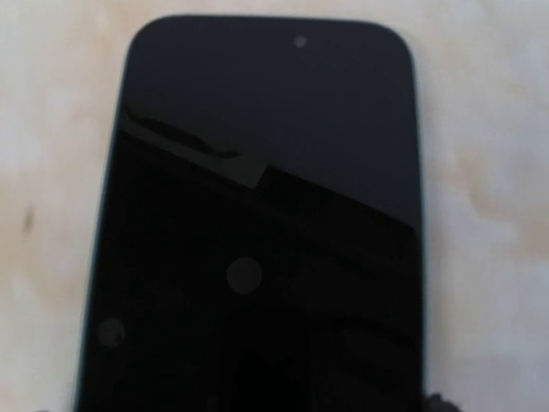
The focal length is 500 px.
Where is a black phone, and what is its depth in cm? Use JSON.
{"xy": [258, 273], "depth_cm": 10.3}
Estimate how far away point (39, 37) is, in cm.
13.0
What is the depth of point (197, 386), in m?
0.096
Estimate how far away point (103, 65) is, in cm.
12.7
